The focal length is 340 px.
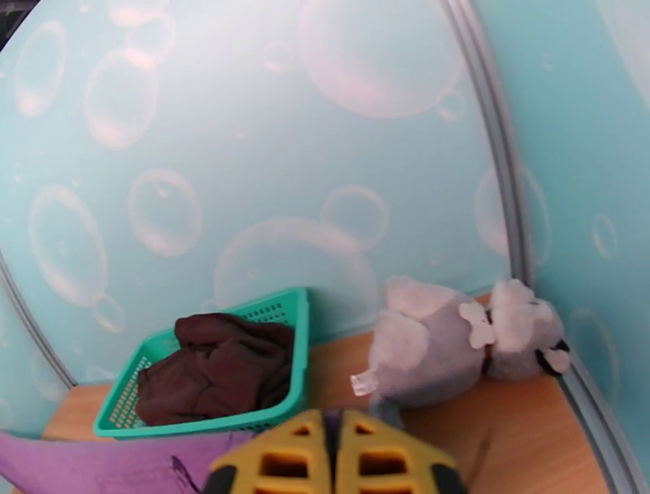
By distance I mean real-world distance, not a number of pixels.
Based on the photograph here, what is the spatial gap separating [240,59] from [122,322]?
578mm

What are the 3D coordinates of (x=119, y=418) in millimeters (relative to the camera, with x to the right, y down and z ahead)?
(-334, 254, 402)

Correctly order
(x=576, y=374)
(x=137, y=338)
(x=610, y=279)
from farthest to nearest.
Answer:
1. (x=137, y=338)
2. (x=576, y=374)
3. (x=610, y=279)

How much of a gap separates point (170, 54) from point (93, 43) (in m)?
0.197

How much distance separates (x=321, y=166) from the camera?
0.483 metres

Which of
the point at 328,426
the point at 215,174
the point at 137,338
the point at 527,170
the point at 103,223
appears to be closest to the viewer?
the point at 328,426

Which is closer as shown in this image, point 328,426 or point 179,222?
point 328,426

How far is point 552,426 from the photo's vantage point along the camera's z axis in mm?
262

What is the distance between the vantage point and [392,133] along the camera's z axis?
45.7 cm

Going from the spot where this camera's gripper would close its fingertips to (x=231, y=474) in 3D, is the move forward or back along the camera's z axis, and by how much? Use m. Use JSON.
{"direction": "back", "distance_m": 0.033}

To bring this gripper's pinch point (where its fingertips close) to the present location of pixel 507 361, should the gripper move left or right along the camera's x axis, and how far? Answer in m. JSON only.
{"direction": "right", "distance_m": 0.180}

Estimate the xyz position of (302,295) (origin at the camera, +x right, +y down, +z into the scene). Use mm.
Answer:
(-46, 58, 505)

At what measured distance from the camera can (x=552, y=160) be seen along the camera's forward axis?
1.102ft

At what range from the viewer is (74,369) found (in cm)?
72.2

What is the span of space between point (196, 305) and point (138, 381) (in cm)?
18.5

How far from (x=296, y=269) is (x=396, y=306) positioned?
0.744ft

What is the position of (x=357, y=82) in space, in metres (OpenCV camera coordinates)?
(0.034, -0.240, 0.429)

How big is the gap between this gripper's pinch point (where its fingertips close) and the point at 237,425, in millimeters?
274

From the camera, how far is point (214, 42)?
1.332 feet

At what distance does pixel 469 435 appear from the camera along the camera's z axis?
1.001 ft

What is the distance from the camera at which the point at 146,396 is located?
41.3cm

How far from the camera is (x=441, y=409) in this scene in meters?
0.353

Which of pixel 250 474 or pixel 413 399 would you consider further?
pixel 413 399

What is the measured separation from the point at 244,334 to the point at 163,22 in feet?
1.700

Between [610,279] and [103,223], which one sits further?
[103,223]

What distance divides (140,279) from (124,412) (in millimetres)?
261

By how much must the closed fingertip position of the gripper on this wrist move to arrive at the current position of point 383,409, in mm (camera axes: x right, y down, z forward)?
(51, 111, 240)
